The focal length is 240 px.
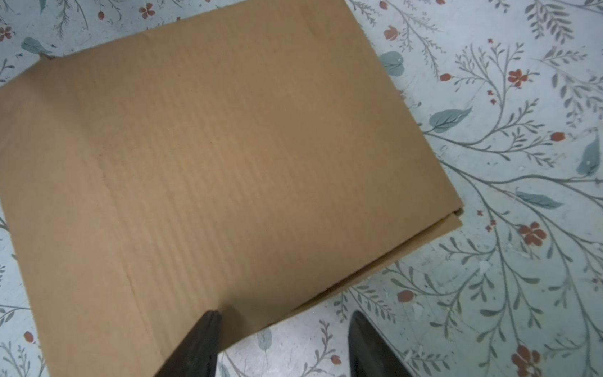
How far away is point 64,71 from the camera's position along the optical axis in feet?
0.370

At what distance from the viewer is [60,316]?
0.098 metres

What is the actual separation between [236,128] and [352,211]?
6.7cm

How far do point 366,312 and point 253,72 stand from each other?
0.157m

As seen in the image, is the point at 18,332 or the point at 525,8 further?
the point at 525,8

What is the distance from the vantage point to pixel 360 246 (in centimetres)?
11.4

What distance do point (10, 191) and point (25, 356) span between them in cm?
13.7

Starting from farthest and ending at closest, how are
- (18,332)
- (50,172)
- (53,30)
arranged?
(53,30)
(18,332)
(50,172)

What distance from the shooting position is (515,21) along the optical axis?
0.199 meters

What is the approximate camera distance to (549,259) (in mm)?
174

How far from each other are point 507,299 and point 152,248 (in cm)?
21.4

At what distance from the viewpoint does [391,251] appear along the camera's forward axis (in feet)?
0.396

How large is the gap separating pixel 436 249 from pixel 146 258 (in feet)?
0.574

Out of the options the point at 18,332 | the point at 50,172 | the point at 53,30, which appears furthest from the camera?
the point at 53,30

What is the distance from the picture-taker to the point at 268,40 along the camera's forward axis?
134mm

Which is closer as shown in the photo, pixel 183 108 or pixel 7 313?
pixel 183 108

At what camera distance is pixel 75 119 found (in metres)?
0.109

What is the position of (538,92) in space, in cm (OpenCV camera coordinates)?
(17.1, -6.5, 19.1)

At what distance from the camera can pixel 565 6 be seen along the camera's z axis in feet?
0.658

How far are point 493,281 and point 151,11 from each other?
0.327m

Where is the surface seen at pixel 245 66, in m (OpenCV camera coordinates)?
(-0.030, -0.061, 0.127)

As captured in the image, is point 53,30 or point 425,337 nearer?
point 425,337

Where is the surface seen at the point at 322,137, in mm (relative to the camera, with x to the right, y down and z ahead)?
(10, -24, 124)
